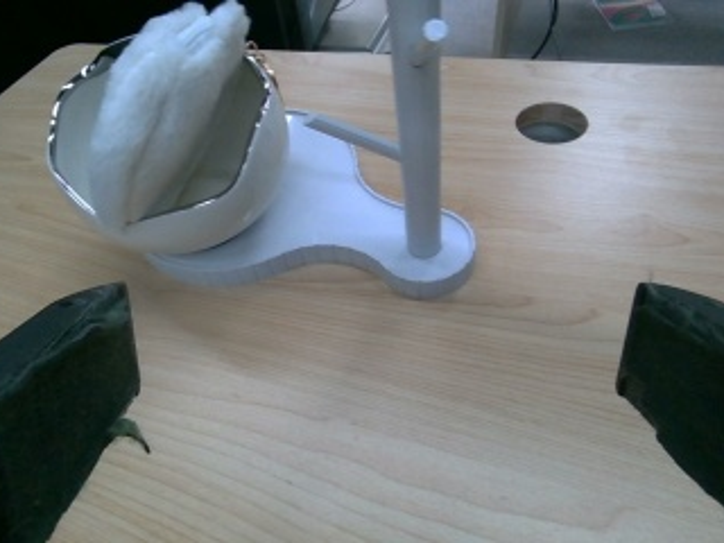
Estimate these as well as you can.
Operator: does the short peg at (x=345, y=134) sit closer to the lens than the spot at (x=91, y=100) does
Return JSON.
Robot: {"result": true}
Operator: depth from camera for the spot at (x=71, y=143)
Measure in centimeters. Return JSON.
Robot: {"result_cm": 28.1}
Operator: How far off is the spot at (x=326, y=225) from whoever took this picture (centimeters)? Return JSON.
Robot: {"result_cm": 30.9}
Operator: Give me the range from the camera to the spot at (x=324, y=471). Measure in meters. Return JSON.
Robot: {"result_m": 0.229}
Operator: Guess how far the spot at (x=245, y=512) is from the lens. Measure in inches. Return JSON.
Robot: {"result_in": 8.7}
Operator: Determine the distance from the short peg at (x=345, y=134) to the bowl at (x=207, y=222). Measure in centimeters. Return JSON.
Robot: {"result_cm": 9.1}
